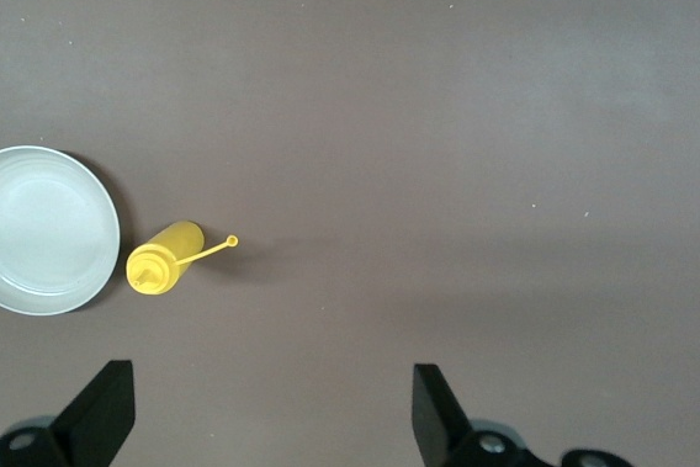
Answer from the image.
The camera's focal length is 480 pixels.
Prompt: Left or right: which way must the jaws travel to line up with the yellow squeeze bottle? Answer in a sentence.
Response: Relative to the end effector, the yellow squeeze bottle falls on the left.

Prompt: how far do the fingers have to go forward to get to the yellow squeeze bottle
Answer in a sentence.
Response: The forward offset of the yellow squeeze bottle from the gripper's fingertips along the approach axis is 26.3 cm.

